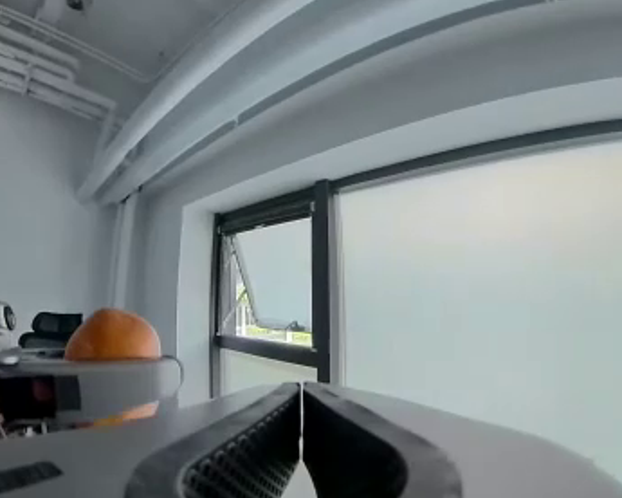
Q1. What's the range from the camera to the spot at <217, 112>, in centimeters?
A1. 103.4

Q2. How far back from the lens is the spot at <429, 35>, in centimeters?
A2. 71.9

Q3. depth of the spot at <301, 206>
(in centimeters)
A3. 143.2

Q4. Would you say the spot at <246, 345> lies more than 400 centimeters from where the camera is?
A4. no

